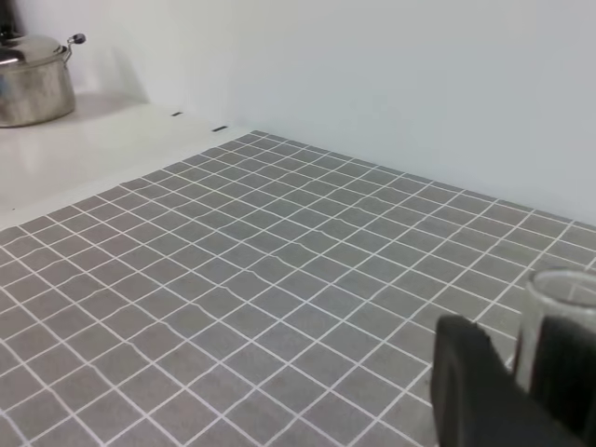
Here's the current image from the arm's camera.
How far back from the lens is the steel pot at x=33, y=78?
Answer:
112.9 cm
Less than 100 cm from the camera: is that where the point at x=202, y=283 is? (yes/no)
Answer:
yes
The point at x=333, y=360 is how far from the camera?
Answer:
49.4 cm
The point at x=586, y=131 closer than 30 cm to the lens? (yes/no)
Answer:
no
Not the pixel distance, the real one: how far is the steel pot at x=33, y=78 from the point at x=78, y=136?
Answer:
17.3 cm
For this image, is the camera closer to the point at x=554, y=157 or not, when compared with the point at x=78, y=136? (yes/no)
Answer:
yes
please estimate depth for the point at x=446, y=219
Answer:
70.5 cm
